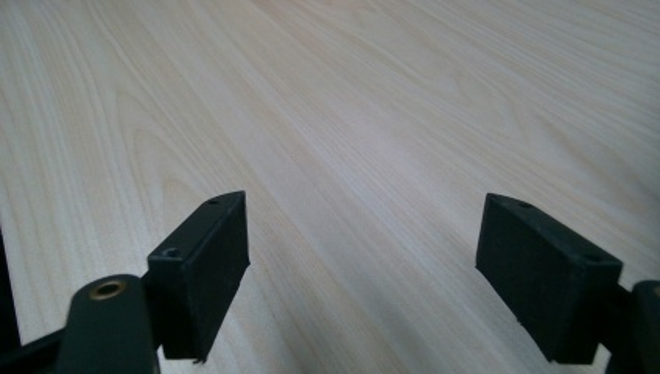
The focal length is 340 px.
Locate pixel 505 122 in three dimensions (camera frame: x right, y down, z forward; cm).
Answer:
(9.8, -3.6, 18.8)

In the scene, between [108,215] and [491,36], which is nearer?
[108,215]

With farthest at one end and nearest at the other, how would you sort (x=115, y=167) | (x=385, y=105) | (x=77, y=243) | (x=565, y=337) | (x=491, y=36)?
1. (x=491, y=36)
2. (x=385, y=105)
3. (x=115, y=167)
4. (x=77, y=243)
5. (x=565, y=337)

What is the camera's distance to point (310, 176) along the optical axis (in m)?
0.165

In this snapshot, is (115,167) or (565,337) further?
(115,167)

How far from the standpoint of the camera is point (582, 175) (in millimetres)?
166

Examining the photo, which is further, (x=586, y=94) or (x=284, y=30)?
(x=284, y=30)

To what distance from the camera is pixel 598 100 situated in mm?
200

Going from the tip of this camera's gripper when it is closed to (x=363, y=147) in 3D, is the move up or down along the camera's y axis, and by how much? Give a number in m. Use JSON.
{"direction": "up", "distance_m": 0.027}

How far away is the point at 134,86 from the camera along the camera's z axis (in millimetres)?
206

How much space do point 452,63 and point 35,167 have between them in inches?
9.63

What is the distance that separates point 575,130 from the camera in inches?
7.28

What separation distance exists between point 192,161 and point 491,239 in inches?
5.54

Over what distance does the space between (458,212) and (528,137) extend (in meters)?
0.068

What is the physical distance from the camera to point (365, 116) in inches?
7.50

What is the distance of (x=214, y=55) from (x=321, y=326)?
0.187m

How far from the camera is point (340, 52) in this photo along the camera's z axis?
0.746ft

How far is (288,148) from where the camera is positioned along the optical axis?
17.6cm

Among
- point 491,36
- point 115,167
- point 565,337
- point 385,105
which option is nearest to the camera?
point 565,337

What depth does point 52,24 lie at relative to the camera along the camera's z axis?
0.249 metres

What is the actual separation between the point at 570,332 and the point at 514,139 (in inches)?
5.38

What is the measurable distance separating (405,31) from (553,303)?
221 millimetres

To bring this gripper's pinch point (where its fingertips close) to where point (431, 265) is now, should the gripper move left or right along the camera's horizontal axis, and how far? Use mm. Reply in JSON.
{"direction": "right", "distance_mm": 33}

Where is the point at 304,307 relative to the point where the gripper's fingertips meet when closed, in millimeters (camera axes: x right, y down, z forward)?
(-18, 39, 16)

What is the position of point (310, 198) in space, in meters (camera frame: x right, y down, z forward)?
(-0.009, 0.005, 0.158)

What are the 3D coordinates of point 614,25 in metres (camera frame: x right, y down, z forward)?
(0.211, -0.120, 0.250)

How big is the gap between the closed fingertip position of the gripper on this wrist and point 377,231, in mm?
39
